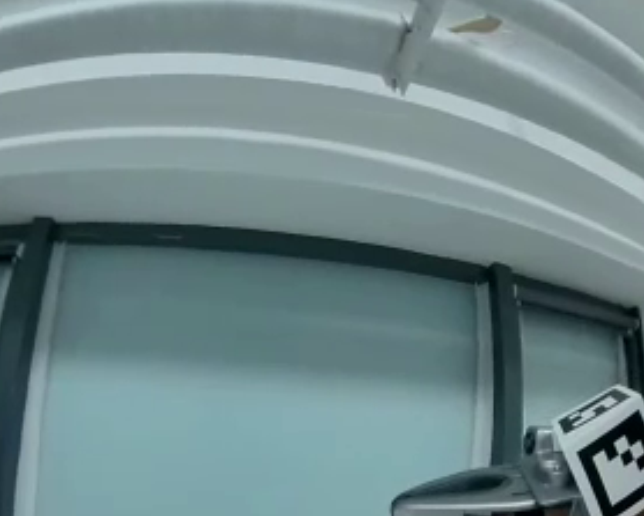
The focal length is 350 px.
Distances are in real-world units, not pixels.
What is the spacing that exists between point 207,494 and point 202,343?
496 mm

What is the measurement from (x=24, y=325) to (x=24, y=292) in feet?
0.389

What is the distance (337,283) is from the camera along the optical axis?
127.4cm

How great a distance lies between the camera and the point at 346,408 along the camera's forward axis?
1082 millimetres

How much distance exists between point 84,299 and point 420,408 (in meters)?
1.243

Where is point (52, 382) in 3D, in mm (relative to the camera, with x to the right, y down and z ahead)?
(-896, 371, 889)

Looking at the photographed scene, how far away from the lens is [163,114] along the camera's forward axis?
3.322 feet

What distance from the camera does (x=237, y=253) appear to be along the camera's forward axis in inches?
48.86

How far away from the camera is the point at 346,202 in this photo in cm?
109.3

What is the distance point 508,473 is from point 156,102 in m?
1.162

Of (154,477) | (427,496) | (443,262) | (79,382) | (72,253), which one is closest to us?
(427,496)

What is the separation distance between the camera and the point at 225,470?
0.902 m

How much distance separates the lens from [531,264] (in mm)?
1364

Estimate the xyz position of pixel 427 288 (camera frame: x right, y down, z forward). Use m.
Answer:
(0.395, 0.102, 1.354)

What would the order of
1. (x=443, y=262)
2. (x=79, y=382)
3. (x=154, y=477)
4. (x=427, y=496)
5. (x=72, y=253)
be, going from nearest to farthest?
(x=427, y=496), (x=154, y=477), (x=79, y=382), (x=72, y=253), (x=443, y=262)

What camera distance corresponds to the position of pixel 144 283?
44.05 inches

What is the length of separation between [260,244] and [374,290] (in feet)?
1.421

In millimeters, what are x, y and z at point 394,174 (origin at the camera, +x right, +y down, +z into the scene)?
(213, -244, 1088)

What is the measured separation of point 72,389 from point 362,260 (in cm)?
110.9

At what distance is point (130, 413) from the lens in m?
0.912

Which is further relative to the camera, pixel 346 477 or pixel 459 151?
pixel 459 151

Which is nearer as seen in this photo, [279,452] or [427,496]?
[427,496]

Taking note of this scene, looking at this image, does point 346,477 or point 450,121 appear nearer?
point 346,477
